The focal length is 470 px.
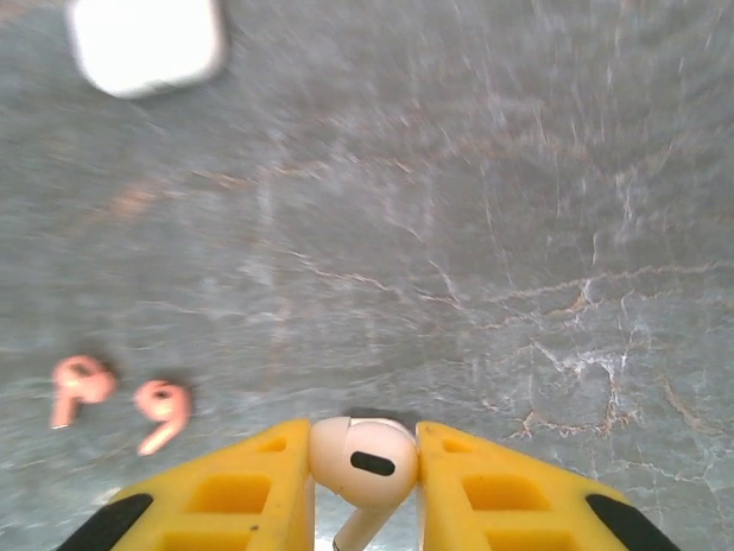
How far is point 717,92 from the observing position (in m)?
0.181

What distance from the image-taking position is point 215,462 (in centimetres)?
7.3

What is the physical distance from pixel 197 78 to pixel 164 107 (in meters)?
0.022

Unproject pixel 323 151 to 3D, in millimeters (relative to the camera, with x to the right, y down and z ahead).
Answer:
(-18, -53, 196)

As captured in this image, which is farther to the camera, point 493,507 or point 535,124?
point 535,124

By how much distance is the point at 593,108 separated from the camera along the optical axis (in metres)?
0.186

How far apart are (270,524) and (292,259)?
145 millimetres

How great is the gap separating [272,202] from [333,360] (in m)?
0.072

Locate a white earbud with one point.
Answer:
[365, 467]

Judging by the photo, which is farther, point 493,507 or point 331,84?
point 331,84

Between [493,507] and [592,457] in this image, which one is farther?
[592,457]

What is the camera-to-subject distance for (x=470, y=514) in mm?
60

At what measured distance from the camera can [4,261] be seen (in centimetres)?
20.9

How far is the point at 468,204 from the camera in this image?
0.190 meters

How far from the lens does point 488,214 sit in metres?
0.189

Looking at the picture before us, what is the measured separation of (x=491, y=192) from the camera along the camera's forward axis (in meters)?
0.189

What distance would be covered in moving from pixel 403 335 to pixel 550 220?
76 mm

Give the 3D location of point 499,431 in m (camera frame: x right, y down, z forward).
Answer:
(0.053, 0.062, 0.186)
